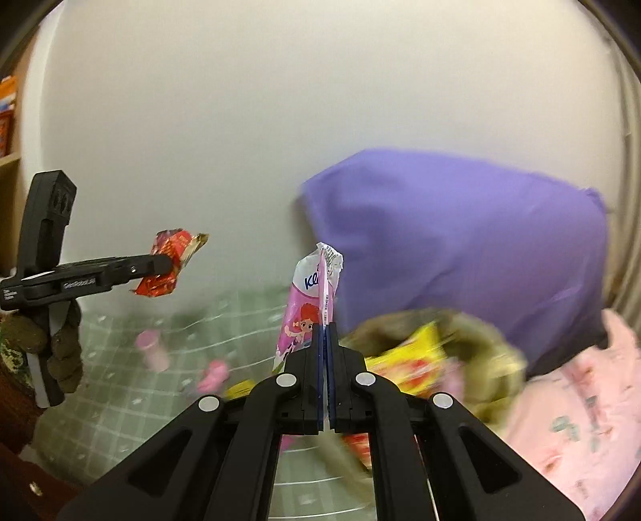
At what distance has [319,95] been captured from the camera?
30.8 cm

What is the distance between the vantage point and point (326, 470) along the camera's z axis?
0.734 feet

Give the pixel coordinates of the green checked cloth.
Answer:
(120, 400)

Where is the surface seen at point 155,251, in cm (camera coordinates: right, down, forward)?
(-15.5, -1.6, 19.3)

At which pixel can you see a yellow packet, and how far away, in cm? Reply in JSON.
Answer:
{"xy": [408, 357], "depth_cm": 24.1}

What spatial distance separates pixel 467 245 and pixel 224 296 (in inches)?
16.01

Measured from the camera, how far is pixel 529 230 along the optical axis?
326 mm

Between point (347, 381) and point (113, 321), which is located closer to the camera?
point (347, 381)

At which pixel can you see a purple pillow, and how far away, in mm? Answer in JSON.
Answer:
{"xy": [460, 249], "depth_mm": 305}

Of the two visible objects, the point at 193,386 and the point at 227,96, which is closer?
the point at 227,96

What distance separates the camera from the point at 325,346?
4.08 inches

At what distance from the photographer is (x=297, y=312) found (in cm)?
15.4

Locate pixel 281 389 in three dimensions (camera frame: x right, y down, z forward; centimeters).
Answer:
(-1.3, 3.8, 7.1)

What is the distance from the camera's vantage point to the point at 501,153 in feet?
1.27

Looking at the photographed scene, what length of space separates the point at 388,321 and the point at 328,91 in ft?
1.12

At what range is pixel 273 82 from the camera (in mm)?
287

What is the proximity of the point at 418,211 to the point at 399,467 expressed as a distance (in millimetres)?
319

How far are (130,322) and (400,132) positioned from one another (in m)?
0.66

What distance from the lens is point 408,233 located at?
316 millimetres

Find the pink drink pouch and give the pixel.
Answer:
(306, 317)

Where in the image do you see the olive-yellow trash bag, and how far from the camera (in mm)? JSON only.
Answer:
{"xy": [481, 361], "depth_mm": 205}

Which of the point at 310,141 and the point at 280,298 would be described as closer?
the point at 310,141
